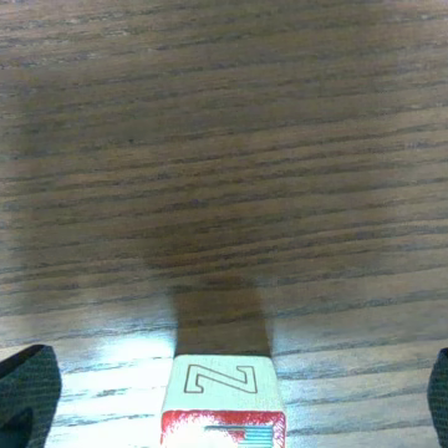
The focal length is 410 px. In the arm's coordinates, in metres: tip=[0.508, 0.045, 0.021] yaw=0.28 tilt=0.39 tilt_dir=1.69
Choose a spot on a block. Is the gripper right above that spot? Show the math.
Block: pixel (222, 405)
Going straight down, the gripper lands at: (231, 326)
Gap right in the image ≈ -0.003 m
Gap up in the image ≈ -0.008 m
Image right, in the arm's axes = (cos(yaw), sin(yaw)) = (cos(0.28), sin(0.28)) = (0.961, 0.276)
Image up, in the arm's axes = (-sin(yaw), cos(yaw)) = (-0.276, 0.961)
Move = gap right × image right + gap up × image up = -0.003 × (0.961, 0.276) + (-0.008) × (-0.276, 0.961) = (-0.001, -0.009) m
Target = tip + move = (0.508, 0.045) + (-0.001, -0.009) = (0.507, 0.036) m
Distance to move = √((-0.001)² + (-0.009)²) = 0.009 m
Lined up (within 0.02 m)? 0.009 < 0.02, so yes
